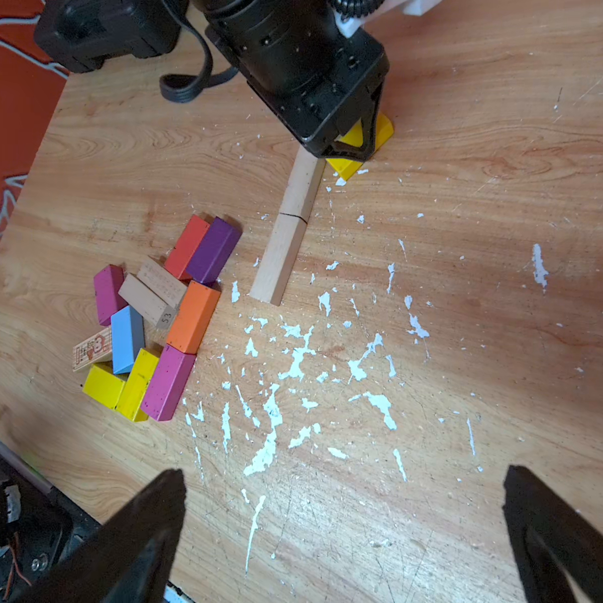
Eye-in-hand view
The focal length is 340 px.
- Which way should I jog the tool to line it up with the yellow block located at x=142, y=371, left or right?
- left
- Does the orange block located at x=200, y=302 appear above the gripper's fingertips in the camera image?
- yes
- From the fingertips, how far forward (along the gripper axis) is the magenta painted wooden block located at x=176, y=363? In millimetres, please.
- 189mm
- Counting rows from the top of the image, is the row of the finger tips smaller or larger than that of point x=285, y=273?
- larger
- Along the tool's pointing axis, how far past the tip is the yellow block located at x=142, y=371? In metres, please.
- 0.196m
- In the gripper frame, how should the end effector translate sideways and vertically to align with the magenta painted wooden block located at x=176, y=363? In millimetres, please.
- left: 158mm, then down: 105mm
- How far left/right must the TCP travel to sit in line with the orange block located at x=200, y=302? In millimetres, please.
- left: 140mm
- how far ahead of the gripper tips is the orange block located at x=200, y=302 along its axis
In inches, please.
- 8.6in
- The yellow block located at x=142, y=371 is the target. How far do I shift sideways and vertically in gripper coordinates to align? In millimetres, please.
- left: 197mm, then down: 120mm
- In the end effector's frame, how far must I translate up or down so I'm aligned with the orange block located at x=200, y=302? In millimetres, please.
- down: 62mm
